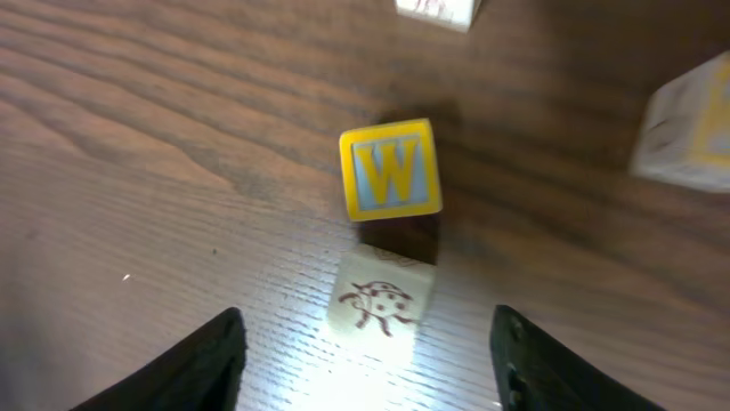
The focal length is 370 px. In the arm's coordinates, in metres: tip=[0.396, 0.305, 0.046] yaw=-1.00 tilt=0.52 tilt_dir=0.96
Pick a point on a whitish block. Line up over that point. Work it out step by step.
Whitish block: pixel (682, 148)
Going straight down, the gripper lands at: (378, 316)
Offset right in the picture ≈ 0.089 m
Offset up in the picture ≈ 0.052 m
Picture right, in the arm's axes = (cos(yaw), sin(yaw)) = (cos(-1.00), sin(-1.00)) = (0.540, -0.841)
Picture up, in the arm's axes = (-sin(yaw), cos(yaw)) = (0.841, 0.540)
Move = offset right · picture right + offset up · picture up = 0.089 · (0.540, -0.841) + 0.052 · (0.841, 0.540) = (0.092, -0.047) m
New position = tip + move = (0.396, 0.305) + (0.092, -0.047) = (0.488, 0.258) m
Length of the move = √(0.092² + (-0.047)²) = 0.103 m
Lined up before the move (within 0.02 m)? 0.103 ≥ 0.02, so no
